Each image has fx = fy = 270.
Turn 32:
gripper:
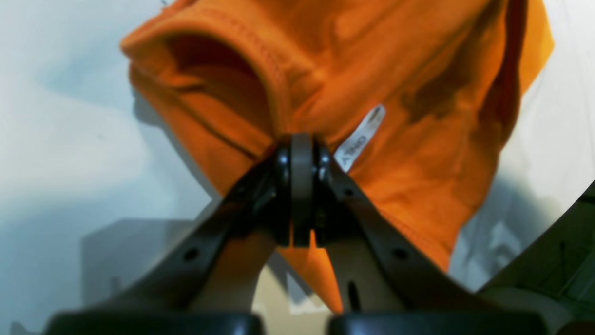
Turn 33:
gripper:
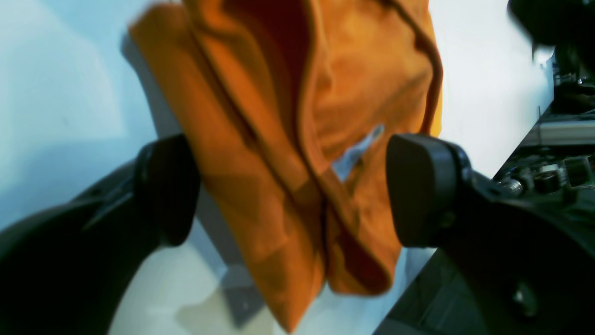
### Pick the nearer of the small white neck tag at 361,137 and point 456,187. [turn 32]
the small white neck tag at 361,137

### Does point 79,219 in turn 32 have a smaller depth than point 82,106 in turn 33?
nope

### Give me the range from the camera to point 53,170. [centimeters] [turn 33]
8.3 centimeters

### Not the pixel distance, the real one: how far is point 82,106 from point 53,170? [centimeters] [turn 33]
2.2 centimeters

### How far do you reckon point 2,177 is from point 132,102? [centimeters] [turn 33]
4.2 centimeters

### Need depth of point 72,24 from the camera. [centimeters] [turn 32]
10.1 centimeters

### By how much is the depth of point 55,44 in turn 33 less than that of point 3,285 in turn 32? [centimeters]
2.3 centimeters

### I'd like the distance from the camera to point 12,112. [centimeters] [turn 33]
7.6 centimeters

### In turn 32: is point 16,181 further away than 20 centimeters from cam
nope

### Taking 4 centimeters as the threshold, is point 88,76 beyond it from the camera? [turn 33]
yep

